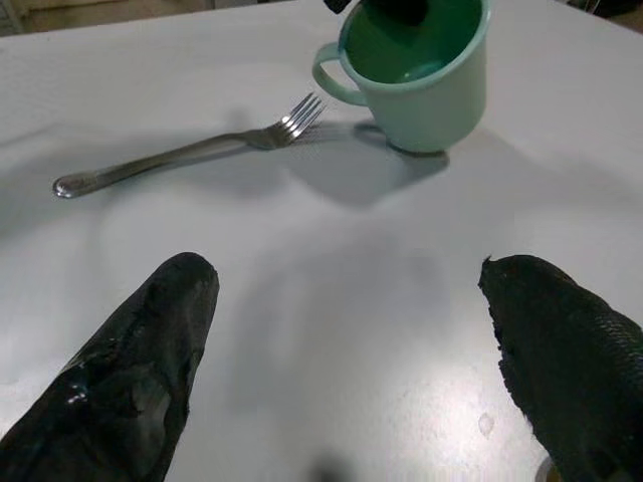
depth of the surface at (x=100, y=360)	6.1 centimeters.
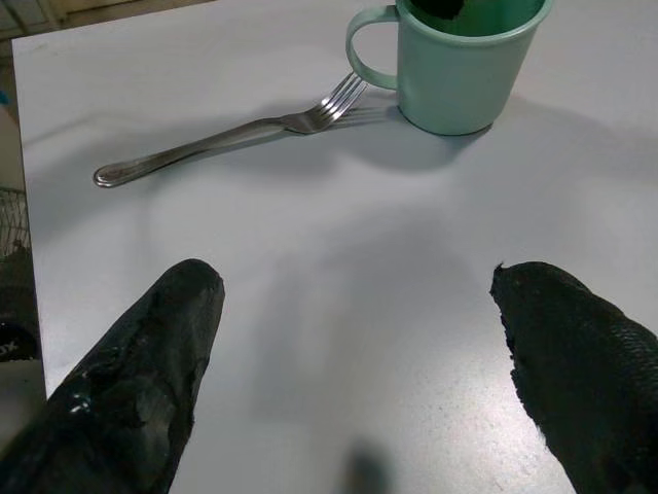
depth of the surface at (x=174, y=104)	30.0 centimeters.
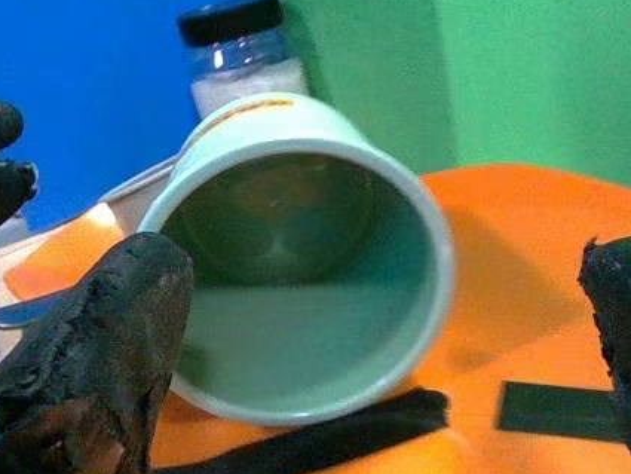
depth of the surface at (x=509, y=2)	32.1 centimeters.
